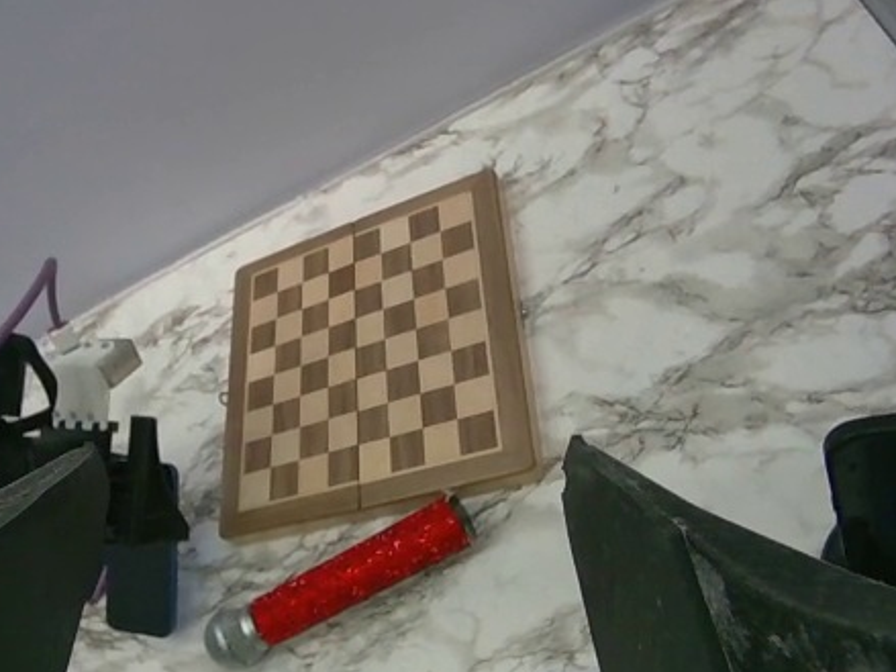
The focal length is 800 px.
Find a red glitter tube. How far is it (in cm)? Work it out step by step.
Pixel: (433, 534)
Endpoints: (210, 650), (468, 518)
Size in the image = √((468 - 210)² + (650 - 518)²) = 290 px
Real size ≈ 22.6 cm
Distance from the camera = focal length · real size / size in the image = 800 · 22.6 / 290 = 62.3 cm
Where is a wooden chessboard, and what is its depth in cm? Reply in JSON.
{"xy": [380, 391], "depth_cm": 67.1}
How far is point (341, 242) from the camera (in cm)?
77.3
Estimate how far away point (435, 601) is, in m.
0.59
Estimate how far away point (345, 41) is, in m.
0.74
